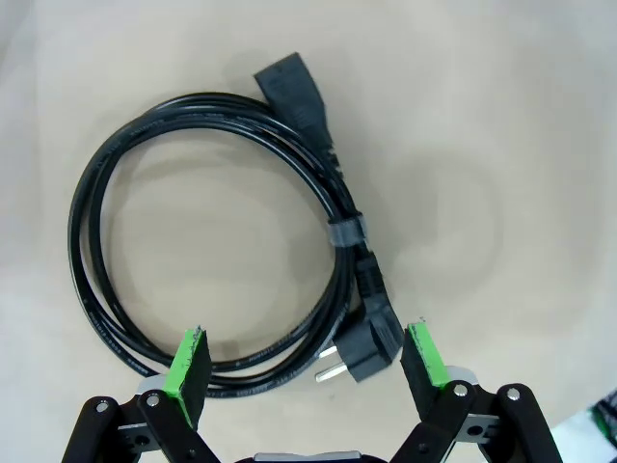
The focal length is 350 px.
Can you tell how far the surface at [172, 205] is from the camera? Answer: I'd say 16.9 centimeters.
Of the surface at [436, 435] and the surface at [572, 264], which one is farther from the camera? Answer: The farther one is the surface at [572, 264].
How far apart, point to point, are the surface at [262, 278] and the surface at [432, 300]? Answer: Around 10.3 centimeters.
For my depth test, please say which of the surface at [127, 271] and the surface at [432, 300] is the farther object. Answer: The surface at [432, 300] is the farther one.
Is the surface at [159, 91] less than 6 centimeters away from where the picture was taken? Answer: No
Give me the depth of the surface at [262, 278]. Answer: Around 18.4 centimeters.
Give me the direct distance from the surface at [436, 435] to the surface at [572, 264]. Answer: About 22.3 centimeters.
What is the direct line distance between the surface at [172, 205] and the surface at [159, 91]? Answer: Close to 6.0 centimeters.
